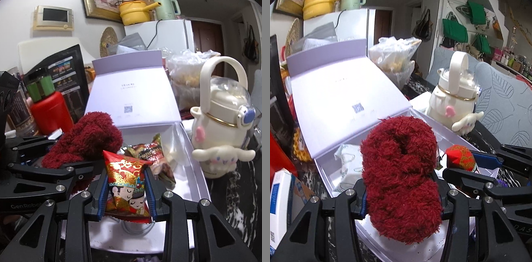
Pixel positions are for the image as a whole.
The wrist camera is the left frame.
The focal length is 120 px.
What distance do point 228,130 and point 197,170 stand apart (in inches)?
2.89

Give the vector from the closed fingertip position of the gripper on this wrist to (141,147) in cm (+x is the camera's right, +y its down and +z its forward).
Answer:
(2.0, -1.7, 6.8)

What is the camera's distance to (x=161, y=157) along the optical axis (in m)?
0.175

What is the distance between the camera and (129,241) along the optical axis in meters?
0.123

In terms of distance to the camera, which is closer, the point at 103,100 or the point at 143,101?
the point at 143,101

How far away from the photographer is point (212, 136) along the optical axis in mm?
139

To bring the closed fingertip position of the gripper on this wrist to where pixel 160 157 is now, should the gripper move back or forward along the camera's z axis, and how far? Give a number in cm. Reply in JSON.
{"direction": "forward", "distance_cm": 4.8}

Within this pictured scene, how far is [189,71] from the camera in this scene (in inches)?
11.97

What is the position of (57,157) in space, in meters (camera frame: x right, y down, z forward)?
(-0.077, 0.027, 0.112)

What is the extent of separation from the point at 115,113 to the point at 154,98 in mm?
95

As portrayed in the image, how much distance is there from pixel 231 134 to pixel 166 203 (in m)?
0.124

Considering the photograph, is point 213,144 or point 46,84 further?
point 46,84

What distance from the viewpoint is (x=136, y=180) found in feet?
0.315

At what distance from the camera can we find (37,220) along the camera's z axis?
1.64 inches

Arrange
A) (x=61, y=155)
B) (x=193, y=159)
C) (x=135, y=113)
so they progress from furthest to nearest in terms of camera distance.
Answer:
1. (x=135, y=113)
2. (x=193, y=159)
3. (x=61, y=155)

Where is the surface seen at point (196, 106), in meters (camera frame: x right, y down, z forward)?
(0.221, -0.085, 0.369)

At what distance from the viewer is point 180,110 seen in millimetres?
382

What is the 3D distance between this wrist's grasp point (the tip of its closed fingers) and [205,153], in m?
0.102

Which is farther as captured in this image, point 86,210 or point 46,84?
point 46,84

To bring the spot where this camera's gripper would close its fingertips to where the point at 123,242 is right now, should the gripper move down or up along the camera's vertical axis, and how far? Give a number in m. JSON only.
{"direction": "down", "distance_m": 0.113}

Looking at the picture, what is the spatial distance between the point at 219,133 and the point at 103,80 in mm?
336

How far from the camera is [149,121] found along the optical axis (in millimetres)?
251

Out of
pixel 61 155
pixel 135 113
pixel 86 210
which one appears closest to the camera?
pixel 86 210

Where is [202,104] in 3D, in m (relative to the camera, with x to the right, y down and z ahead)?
(0.094, -0.036, 0.143)

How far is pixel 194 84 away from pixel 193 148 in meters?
0.249

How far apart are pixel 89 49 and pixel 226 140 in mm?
762

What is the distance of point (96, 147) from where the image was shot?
123mm
